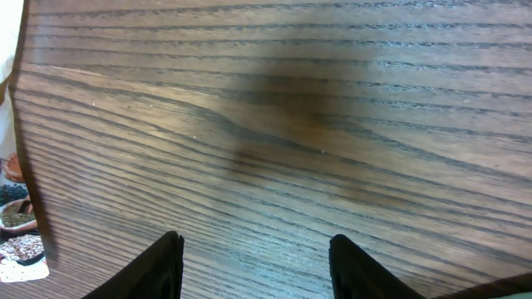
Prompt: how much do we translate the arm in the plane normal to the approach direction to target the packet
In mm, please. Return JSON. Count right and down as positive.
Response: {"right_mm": -134, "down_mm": 47}

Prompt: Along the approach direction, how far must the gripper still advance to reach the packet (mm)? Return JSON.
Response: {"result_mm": 36}

